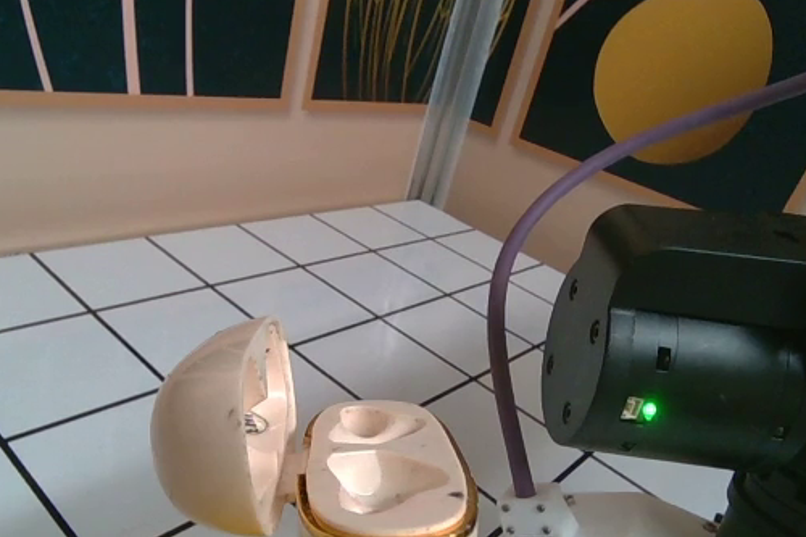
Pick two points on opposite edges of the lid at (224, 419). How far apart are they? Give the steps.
Real span ≈ 2.7 cm
Edge pixels: (224, 331), (224, 529)
Span in the image = 529 - 331 = 198 px
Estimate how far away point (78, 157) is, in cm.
53.2
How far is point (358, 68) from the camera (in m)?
0.71
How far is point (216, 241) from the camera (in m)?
0.59
